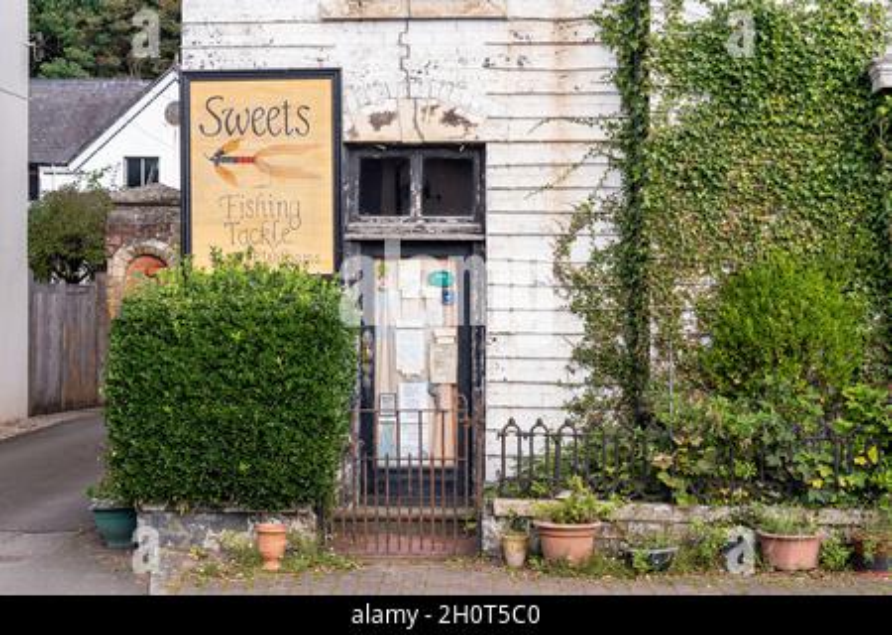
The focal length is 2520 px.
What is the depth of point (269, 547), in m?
17.797
